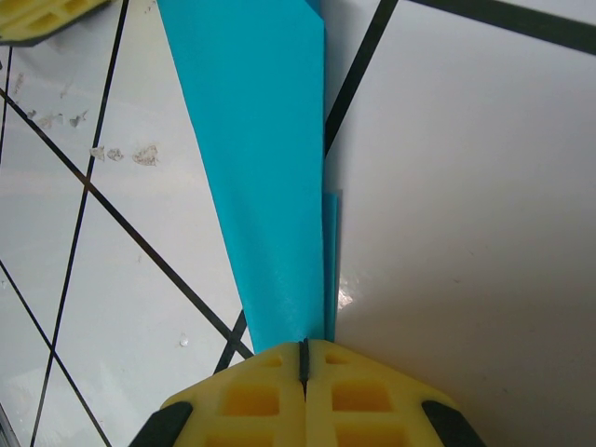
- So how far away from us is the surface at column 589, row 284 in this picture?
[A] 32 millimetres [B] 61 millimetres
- B
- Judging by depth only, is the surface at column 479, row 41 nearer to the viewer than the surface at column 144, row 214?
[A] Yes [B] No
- A
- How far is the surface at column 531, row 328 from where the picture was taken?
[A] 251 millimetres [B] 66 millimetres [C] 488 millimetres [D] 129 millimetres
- B
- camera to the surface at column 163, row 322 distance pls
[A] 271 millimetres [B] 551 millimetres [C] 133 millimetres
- C
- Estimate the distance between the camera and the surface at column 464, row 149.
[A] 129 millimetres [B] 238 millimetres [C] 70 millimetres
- C
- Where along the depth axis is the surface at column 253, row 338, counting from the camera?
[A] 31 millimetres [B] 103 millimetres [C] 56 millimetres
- B
